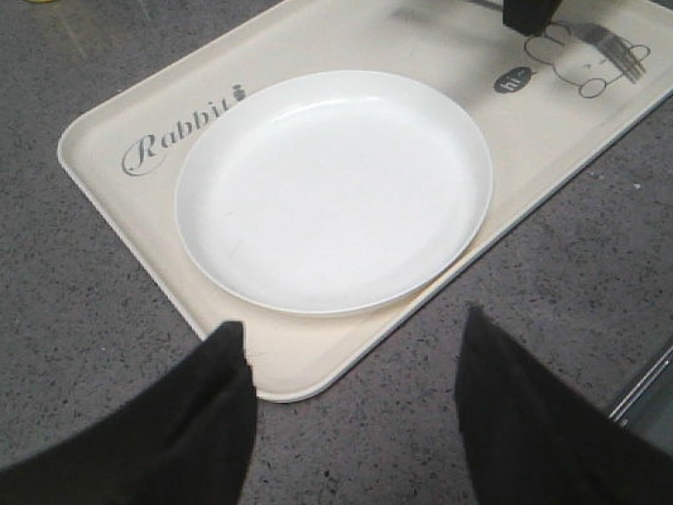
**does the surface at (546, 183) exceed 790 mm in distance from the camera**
No.

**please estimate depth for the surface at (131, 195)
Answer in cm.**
Looks like 39.3 cm.

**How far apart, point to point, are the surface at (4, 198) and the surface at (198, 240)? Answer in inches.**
Best guess: 5.9 in.

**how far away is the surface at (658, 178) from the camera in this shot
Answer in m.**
Looks like 0.346 m.

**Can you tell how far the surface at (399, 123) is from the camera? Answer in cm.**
Looks like 39.5 cm.

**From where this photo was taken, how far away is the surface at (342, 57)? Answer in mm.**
Close to 444 mm.

